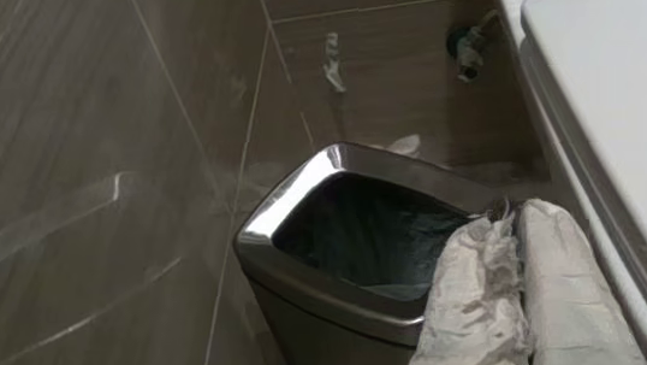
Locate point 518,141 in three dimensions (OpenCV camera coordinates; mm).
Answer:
(285, -59, 1110)

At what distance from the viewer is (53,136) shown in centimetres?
49.5

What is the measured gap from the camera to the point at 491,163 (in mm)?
1144

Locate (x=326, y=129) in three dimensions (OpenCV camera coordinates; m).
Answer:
(0.010, -0.074, 1.152)

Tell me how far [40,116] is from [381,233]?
390 millimetres

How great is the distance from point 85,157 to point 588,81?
0.34m

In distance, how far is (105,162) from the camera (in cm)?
55.2

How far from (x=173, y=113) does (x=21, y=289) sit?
26.6 centimetres

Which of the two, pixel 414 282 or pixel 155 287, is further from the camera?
pixel 414 282

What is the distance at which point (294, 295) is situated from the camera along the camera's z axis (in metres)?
0.68

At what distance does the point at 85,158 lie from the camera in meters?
0.53

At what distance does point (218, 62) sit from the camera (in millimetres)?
799

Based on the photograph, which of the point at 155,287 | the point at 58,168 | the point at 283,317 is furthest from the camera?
the point at 283,317

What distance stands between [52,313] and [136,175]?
157 millimetres

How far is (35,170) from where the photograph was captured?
0.47m

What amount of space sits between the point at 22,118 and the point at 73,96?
2.46 inches

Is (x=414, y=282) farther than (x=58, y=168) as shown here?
Yes

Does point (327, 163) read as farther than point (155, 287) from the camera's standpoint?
Yes

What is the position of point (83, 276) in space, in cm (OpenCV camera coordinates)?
(-14.5, 5.9, 49.9)

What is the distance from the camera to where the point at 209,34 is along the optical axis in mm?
789

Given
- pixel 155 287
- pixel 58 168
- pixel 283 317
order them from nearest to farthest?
pixel 58 168
pixel 155 287
pixel 283 317

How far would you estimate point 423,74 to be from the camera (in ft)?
3.49

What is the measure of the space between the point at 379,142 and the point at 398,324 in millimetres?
572
